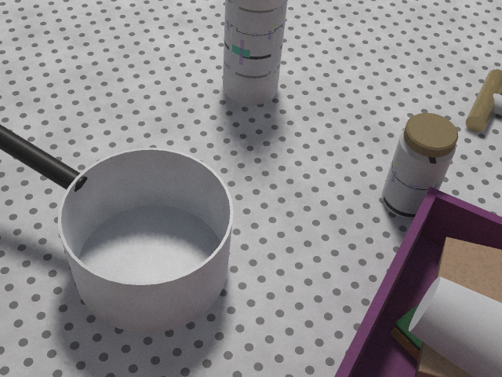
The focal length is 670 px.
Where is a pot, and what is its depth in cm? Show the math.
Location: (140, 232)
Edges: (96, 316), (120, 152)
Size in the image = sqrt((120 - 96)^2 + (316 - 152)^2) = 166 px
Actual size ≈ 17.0 cm
Depth = focal length * actual size / size in the image = 670 * 17.0 / 166 = 68.6 cm
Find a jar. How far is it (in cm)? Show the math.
Location: (419, 162)
Edges: (402, 217), (436, 115)
Size in the image = sqrt((436 - 402)^2 + (217 - 115)^2) = 108 px
Actual size ≈ 12.7 cm
Depth = focal length * actual size / size in the image = 670 * 12.7 / 108 = 78.8 cm
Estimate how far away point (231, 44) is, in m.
0.842
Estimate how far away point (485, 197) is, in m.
0.822
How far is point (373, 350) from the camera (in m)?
0.678
